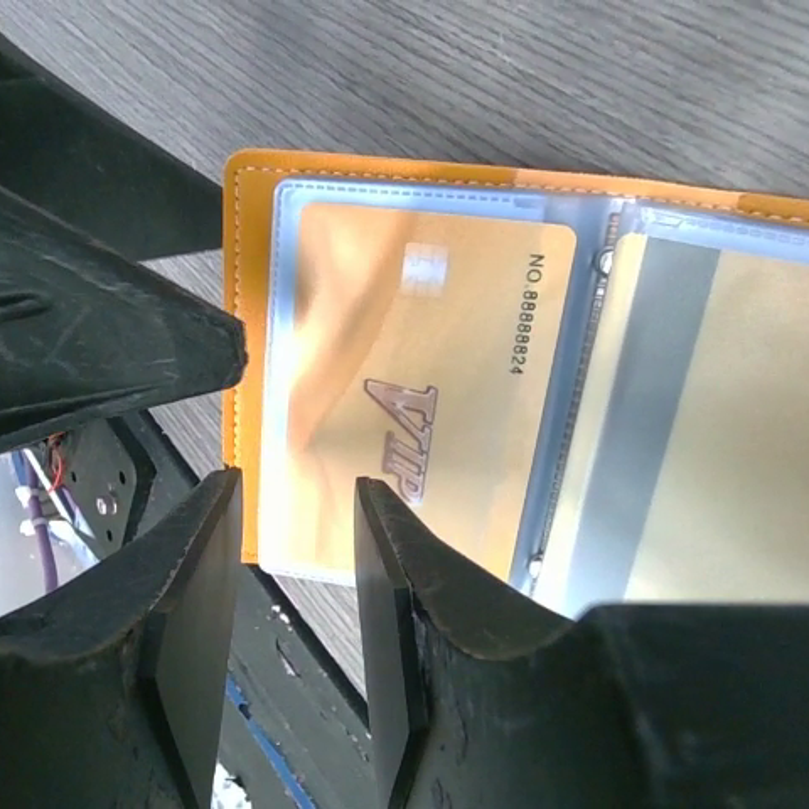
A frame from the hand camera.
How far into the scene is the orange-gold credit card at (413, 332), counting from the camera?

148 mm.

Give me the fingertip distance to the card holder at (705, 428).

78 mm.

Gripper needs to go left or right to reach the orange-gold credit card at (413, 332)?

Right.

